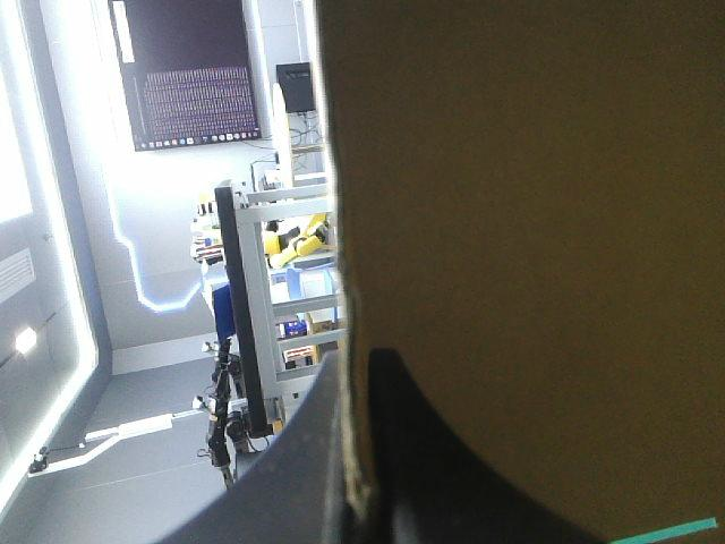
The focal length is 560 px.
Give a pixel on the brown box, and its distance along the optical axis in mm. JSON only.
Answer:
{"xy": [521, 227], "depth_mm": 153}

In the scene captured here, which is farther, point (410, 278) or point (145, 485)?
point (145, 485)

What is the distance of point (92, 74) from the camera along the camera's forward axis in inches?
163.15

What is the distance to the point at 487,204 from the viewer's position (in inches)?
5.95

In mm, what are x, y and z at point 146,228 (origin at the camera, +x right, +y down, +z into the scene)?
(-1669, -125, 4451)

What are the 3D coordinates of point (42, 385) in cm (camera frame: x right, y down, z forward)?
(-206.9, 93.2, 371.7)

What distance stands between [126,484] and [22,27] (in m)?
3.020

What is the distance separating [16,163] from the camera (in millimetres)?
3745

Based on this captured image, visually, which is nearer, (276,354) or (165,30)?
(276,354)

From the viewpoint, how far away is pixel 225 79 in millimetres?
4347

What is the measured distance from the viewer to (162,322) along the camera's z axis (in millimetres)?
4640

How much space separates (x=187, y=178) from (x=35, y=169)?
3.364ft

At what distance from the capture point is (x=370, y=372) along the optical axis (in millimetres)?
104

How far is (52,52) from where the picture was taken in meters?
4.061

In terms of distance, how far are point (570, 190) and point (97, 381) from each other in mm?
4735

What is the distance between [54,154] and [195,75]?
3.792 feet

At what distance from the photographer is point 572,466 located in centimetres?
15.6

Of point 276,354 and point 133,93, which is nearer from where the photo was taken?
point 276,354
